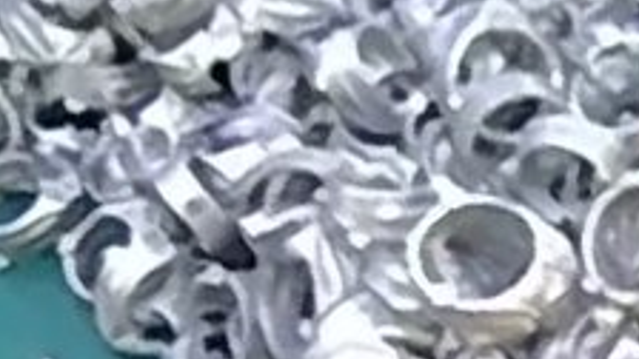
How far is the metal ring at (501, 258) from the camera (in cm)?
34.4
